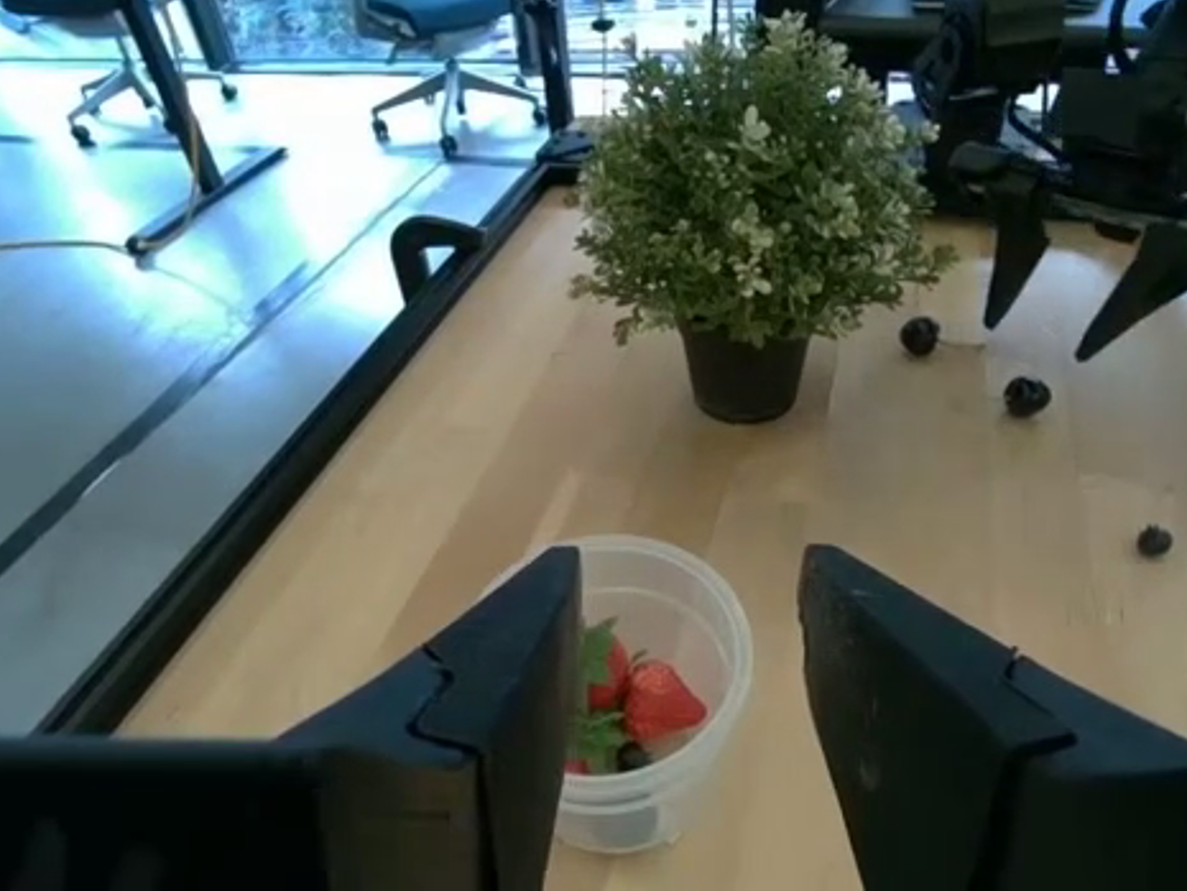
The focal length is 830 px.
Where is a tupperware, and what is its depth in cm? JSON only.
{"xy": [654, 693], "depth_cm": 33.3}
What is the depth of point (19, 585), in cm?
156.9
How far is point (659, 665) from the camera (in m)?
0.346
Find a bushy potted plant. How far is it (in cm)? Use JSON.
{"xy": [754, 162], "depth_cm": 37.7}
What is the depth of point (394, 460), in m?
0.502
